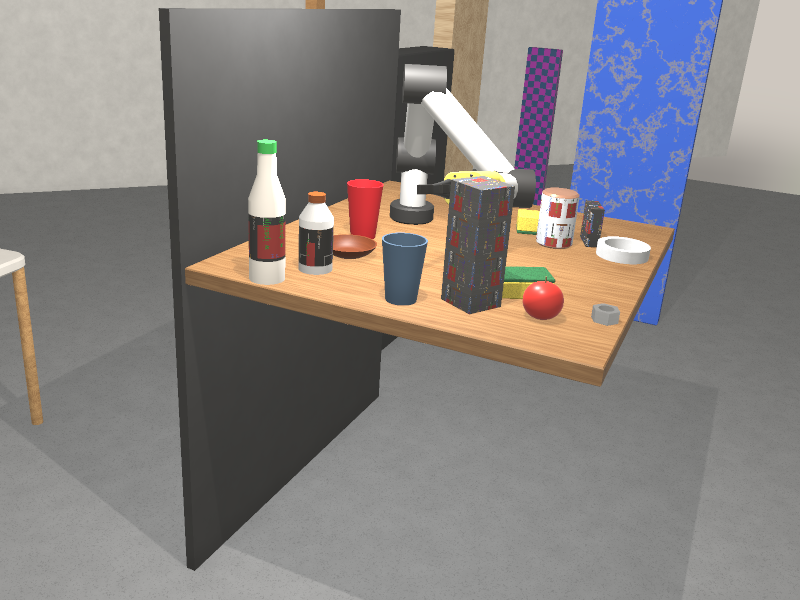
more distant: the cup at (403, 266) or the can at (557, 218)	the can
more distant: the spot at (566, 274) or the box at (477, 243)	the spot at (566, 274)
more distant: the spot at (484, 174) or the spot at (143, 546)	the spot at (143, 546)
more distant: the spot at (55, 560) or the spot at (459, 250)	the spot at (55, 560)
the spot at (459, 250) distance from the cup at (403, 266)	0.09m
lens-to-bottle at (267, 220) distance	1.26m
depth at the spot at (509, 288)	1.30m
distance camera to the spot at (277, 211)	1.26m
